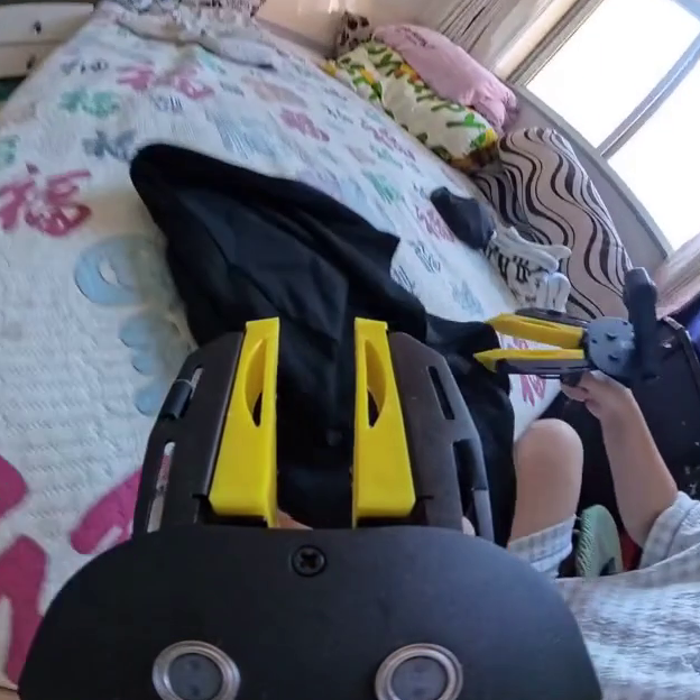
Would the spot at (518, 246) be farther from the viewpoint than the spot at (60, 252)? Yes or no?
yes
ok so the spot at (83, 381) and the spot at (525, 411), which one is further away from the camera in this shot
the spot at (525, 411)
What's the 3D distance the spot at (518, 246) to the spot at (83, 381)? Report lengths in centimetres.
81.6cm
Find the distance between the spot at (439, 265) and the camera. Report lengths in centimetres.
52.2cm
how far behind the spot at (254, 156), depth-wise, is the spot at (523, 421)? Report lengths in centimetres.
9.1cm
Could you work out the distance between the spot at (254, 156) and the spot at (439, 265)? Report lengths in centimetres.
34.9cm
